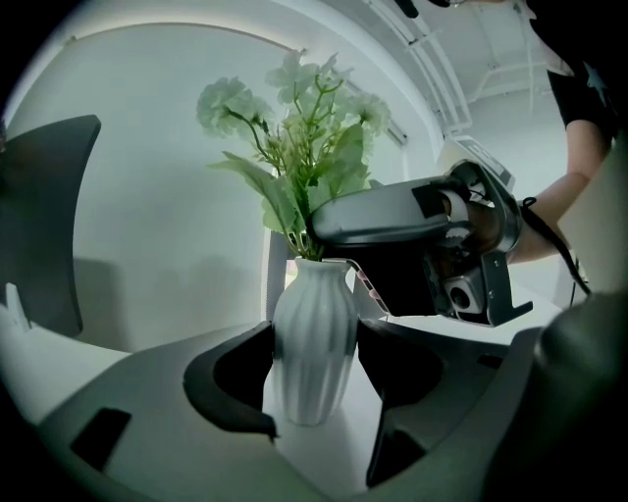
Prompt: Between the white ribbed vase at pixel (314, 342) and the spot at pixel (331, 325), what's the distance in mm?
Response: Estimated: 14 millimeters.

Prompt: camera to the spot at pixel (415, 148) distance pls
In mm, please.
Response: Looks like 752 millimeters.

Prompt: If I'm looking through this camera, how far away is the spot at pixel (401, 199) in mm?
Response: Around 65 millimeters.

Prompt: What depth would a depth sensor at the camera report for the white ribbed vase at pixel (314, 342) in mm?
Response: The camera is 73 millimeters from the white ribbed vase at pixel (314, 342).

